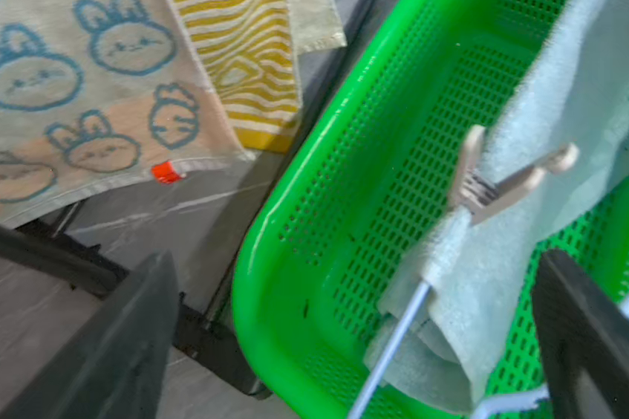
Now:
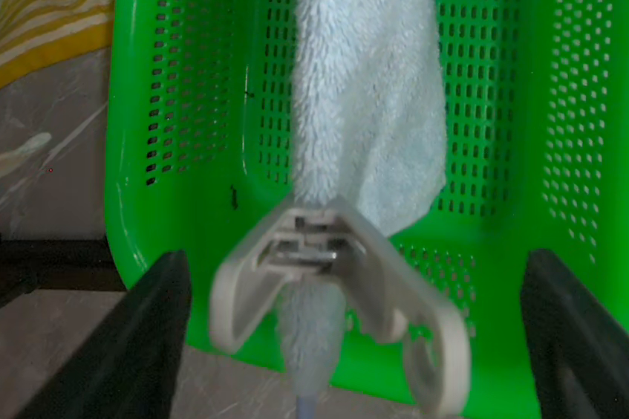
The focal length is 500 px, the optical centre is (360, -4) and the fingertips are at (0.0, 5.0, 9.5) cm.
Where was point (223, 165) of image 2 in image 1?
[310, 278]
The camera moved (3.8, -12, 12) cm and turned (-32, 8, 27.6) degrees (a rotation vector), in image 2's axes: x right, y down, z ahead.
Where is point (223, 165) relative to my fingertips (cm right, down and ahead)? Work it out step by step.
Match in image 1: (310, 278)
Lens distortion: small
Without the rotation = (310, 278) rotated by (32, -8, -27.6) degrees = (309, -8)
Shift in y = -8 - 165 = -173 px
Pixels from centre = -8 - (-4) = -4 px
Depth = (focal length · move down - pixels from centre · move ahead) / shift = (500 · (-12) - (-4) · 12) / (-173) = (-6000 - (-48)) / (-173) = -5952 / (-173) = 34.4 cm
Right of the camera ≈ -9.5 cm
Down from the camera ≈ 10.9 cm
From the fingertips = (right, down, depth) - fingertips = (-9.5, 10.9, 34.4) - (0.0, 5.0, 9.5) = (-9.5, 5.9, 24.9) cm
Between the fingers? no
